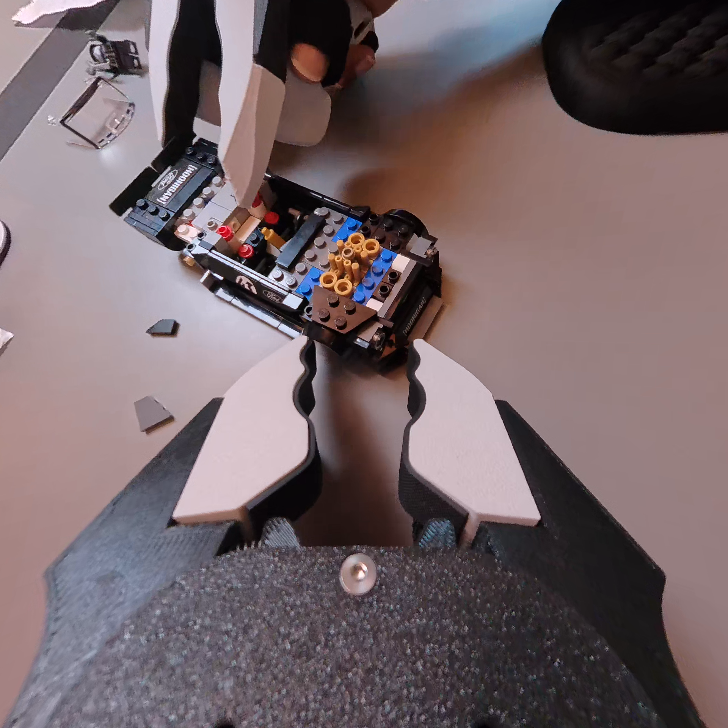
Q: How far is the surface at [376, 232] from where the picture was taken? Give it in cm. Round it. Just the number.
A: 14
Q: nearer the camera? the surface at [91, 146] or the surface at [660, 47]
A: surface at [660, 47]
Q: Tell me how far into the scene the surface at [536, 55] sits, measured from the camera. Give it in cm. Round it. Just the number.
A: 21
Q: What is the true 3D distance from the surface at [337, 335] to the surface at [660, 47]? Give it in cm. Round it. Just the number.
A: 24
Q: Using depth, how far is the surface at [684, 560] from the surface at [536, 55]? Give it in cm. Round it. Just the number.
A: 30
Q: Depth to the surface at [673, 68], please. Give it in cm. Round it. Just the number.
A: 17
